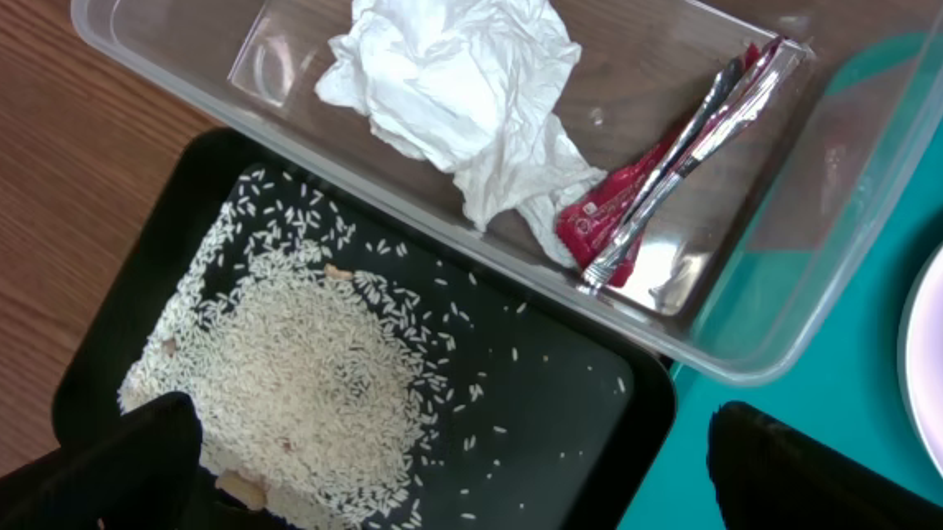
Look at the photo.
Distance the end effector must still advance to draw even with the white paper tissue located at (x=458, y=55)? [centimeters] ~20.9 cm
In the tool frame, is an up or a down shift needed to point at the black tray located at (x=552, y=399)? down
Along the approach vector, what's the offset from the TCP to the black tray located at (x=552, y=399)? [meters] ~0.143 m
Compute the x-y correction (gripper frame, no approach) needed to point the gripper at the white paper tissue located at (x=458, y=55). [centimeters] right by 0.1 cm; up by 3.6 cm
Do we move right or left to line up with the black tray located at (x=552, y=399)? right
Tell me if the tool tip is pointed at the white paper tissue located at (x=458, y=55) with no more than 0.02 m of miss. nope
